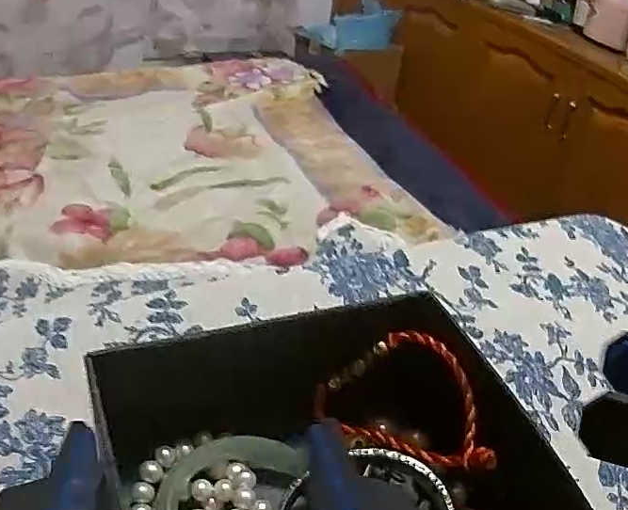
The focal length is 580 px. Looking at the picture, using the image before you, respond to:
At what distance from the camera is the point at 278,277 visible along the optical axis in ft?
0.976

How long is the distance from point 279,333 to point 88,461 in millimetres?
99

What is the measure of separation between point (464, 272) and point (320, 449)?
0.795ft

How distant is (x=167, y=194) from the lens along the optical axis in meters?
0.868

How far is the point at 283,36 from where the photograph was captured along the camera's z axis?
6.900 ft

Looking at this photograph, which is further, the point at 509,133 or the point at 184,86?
the point at 509,133

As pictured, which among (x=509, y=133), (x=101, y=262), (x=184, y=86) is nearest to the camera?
(x=101, y=262)

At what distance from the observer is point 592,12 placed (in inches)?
57.29

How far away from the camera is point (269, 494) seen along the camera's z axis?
7.52 inches

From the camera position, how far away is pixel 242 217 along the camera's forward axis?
838mm

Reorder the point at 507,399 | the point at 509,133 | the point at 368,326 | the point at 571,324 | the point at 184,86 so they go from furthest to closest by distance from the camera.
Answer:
the point at 509,133, the point at 184,86, the point at 571,324, the point at 368,326, the point at 507,399

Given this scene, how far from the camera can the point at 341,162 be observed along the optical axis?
1.045 m

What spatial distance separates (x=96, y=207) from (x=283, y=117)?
1.605ft

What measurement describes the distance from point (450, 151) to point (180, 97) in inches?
36.83

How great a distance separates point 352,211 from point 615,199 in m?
0.802

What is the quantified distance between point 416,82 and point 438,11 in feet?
0.833

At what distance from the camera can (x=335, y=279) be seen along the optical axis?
1.000ft

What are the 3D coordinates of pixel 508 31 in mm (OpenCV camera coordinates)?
(566, -621, 1483)

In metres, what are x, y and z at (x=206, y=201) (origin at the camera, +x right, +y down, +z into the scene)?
(-0.161, -0.081, 0.864)

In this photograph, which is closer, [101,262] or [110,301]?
[110,301]

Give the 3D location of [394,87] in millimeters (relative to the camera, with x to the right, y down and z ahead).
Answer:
(287, -564, 1908)

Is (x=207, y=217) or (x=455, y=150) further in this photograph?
(x=455, y=150)

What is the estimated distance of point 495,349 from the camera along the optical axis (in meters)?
0.286
